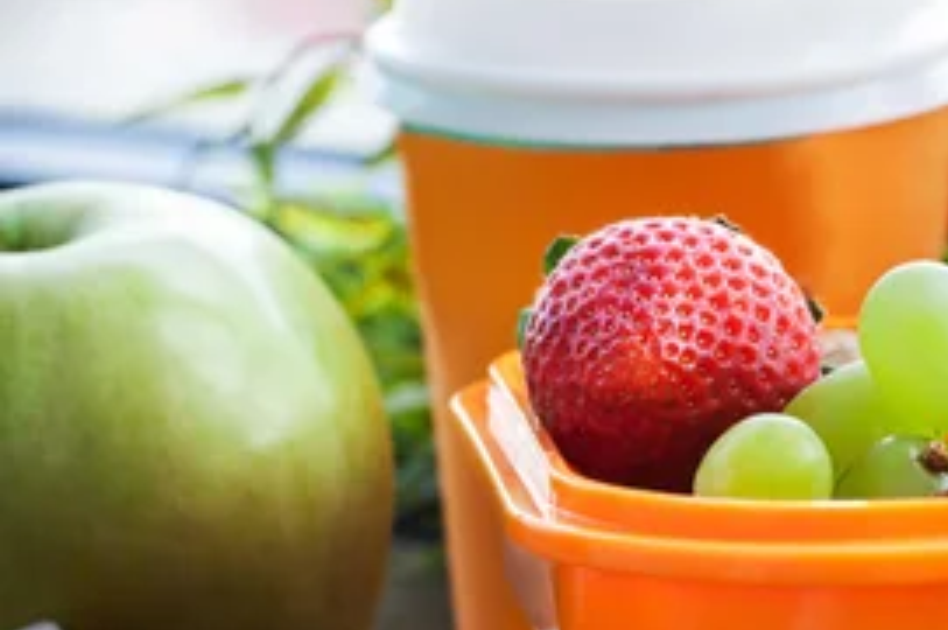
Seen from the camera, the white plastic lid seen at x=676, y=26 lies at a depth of 60.2 cm.
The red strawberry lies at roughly 52.2 cm from the camera.
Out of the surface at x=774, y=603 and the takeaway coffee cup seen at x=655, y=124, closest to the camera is the surface at x=774, y=603.
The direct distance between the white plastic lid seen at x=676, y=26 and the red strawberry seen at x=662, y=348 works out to 9.2 cm.
